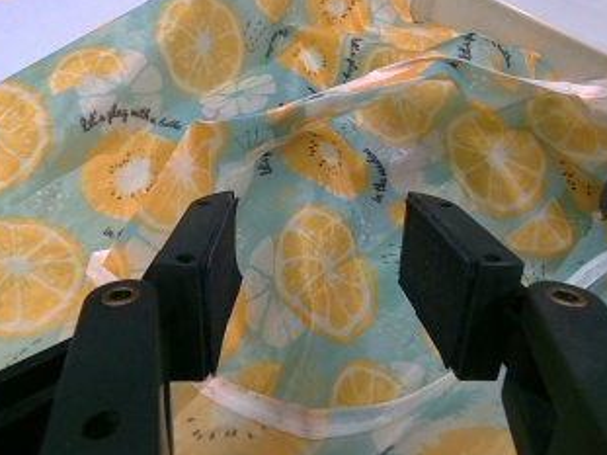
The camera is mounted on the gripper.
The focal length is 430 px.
Need depth of the spot at pixel column 121, row 289 from the camera. 7.5 centimetres
How far away from the viewer does the spot at pixel column 88, row 182 sit? 18.4 centimetres
Depth of the spot at pixel column 551, row 233 minus depth of the spot at pixel column 533, row 426? 10.7 centimetres
The spot at pixel column 492, row 284 and the white hem strip at column 309, row 413: which of them is farther from the lens? The white hem strip at column 309, row 413
what depth is the spot at pixel column 149, row 69 at 19.9 centimetres
Let me know the depth of the spot at pixel column 114, row 116. 19.1 centimetres
Find the real distance, not the image one, between the spot at pixel column 551, row 233 and the white hem strip at column 309, row 413. 12.4 centimetres
Next, the distance between the spot at pixel column 114, row 116 and the spot at pixel column 533, row 426. 19.3 centimetres
